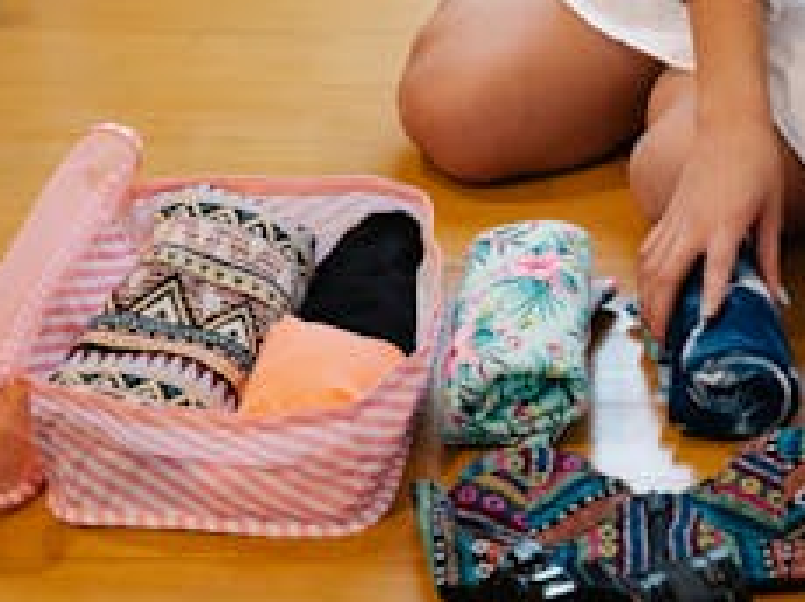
Before I pick it up, is the geometric print scarf wider than 0.041 meters? Answer yes or no.

Yes

Where along the depth axis is the geometric print scarf, counting from the camera? Answer in a sentence.

That's 2.24 meters.

